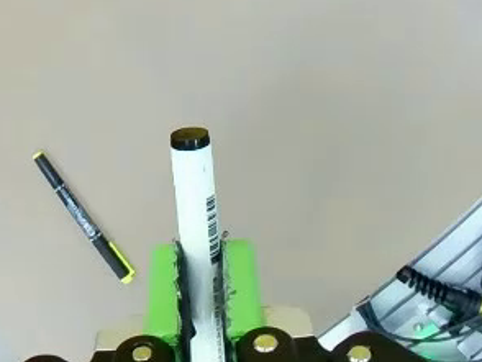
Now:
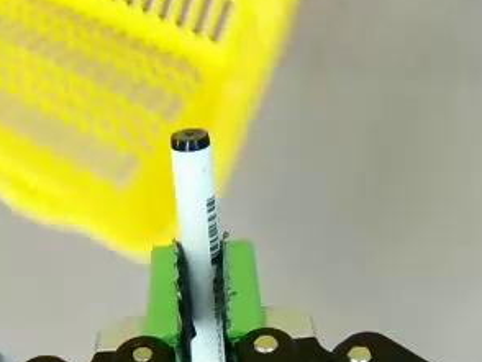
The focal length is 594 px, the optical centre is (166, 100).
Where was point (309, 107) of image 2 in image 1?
out of view
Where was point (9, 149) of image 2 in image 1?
out of view
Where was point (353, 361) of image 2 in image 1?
on the gripper
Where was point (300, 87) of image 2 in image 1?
out of view
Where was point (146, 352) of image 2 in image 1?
on the gripper
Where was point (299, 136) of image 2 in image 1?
out of view
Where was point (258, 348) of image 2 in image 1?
on the gripper
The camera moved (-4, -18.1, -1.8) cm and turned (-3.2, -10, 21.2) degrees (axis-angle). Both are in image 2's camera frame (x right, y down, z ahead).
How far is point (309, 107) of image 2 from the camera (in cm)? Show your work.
In image 1: out of view, so can't triangulate
Estimated depth ≈ 42.3 cm
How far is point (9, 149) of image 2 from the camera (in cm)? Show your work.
In image 1: out of view, so can't triangulate
Estimated depth ≈ 30.0 cm
